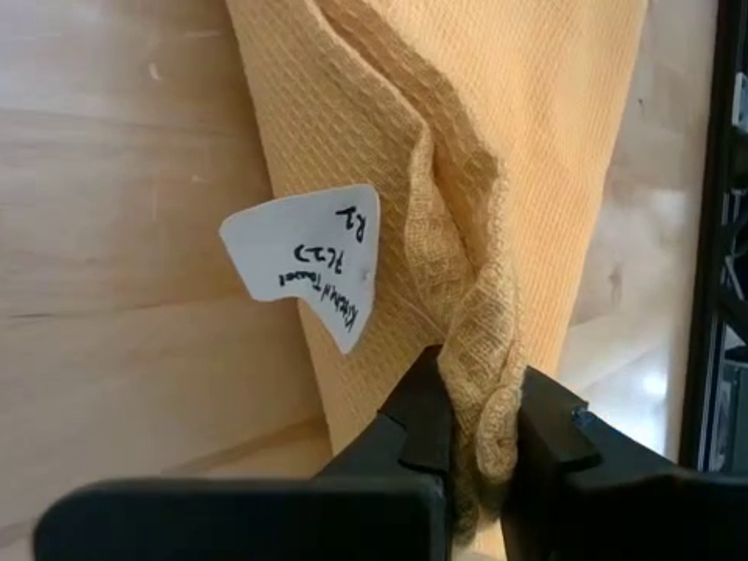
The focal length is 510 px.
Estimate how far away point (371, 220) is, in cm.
11.2
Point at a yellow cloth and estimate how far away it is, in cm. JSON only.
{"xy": [443, 100], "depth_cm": 11.3}
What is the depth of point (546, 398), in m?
0.078
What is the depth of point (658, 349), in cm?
46.7
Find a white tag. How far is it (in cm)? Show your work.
Position in the image: (301, 240)
Opposite edges: (248, 288), (376, 263)
Size in the image = √((376 - 248)² + (288 - 263)²) = 130 px
Actual size ≈ 3.0 cm
Depth = focal length × actual size / size in the image = 510 × 3.0 / 130 = 11.8 cm
